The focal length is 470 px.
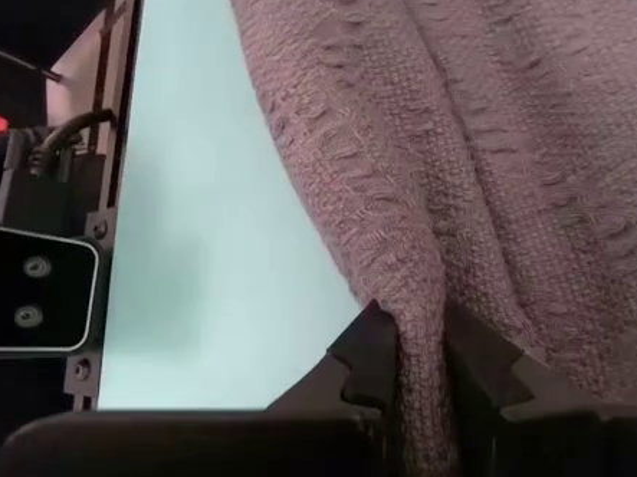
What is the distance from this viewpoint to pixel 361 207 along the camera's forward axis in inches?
3.90

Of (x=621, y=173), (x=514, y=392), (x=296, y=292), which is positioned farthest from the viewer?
(x=296, y=292)

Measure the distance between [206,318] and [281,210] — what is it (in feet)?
0.150

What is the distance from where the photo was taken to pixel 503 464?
60 millimetres

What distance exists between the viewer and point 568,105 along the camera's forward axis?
0.103 m

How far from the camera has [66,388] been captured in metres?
0.199

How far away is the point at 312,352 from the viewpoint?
0.453 feet

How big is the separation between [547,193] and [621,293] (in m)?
0.027

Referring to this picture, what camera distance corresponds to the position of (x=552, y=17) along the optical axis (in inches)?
4.29

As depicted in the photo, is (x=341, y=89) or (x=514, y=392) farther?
(x=341, y=89)

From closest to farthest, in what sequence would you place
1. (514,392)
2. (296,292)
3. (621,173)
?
1. (514,392)
2. (621,173)
3. (296,292)

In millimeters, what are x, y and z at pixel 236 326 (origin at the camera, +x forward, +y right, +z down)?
(156, -26, 29)

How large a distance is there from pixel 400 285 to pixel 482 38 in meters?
0.075

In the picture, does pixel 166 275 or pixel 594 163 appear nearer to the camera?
pixel 594 163

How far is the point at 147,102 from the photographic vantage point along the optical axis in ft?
0.690

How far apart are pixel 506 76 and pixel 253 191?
0.090m

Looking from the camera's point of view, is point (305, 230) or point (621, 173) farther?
point (305, 230)

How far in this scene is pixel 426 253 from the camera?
0.306 feet

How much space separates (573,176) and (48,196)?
0.639 feet

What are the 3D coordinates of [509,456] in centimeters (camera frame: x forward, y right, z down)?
(5.8, 2.5, 2.8)

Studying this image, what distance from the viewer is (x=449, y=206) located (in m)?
0.105

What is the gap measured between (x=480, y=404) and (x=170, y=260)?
0.140m

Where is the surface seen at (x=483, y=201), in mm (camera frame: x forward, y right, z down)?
(105, 38, -9)
